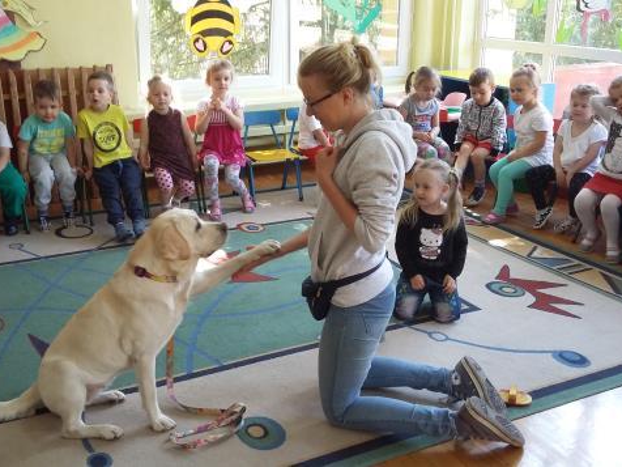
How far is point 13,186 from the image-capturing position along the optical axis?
459cm

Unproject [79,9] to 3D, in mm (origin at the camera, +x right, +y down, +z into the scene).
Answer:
(-1660, -1599, 5118)

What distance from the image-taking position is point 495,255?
4430mm

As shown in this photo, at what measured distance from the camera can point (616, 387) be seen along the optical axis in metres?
2.93

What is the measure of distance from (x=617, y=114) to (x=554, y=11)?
1.77m

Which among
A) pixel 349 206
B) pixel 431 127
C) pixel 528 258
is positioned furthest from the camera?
pixel 431 127

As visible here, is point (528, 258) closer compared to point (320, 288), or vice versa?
point (320, 288)

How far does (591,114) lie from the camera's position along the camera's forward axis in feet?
15.7

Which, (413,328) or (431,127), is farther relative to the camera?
(431,127)

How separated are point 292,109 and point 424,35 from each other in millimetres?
1705

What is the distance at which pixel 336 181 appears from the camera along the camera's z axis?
7.23ft

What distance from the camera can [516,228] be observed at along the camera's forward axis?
4997 millimetres

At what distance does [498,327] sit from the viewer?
343cm

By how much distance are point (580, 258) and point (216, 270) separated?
2.71 m

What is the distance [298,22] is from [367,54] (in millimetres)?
4436

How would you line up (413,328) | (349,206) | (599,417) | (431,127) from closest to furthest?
(349,206) → (599,417) → (413,328) → (431,127)

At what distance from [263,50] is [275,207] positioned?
1719 mm

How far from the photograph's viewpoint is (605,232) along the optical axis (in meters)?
4.68

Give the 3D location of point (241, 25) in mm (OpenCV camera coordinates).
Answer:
(-591, -1755, 6059)

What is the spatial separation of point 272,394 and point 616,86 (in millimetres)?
2998

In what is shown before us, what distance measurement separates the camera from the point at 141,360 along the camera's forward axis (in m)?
2.42

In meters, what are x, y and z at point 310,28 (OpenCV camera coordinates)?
(-0.01, -1.83, 6.42)
